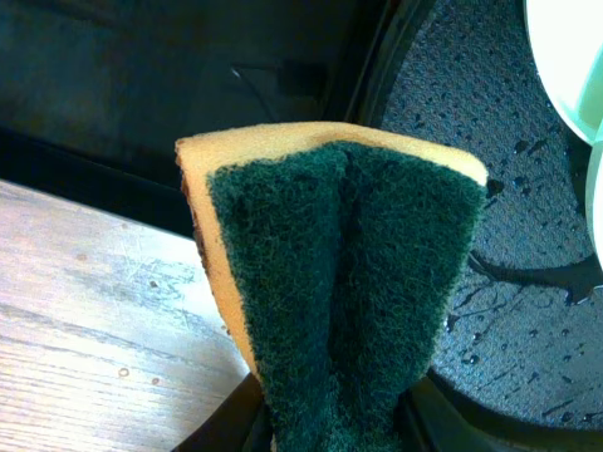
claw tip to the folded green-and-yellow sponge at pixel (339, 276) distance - 3.7 centimeters
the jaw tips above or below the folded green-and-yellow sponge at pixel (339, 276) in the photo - below
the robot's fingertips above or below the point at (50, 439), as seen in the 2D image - above
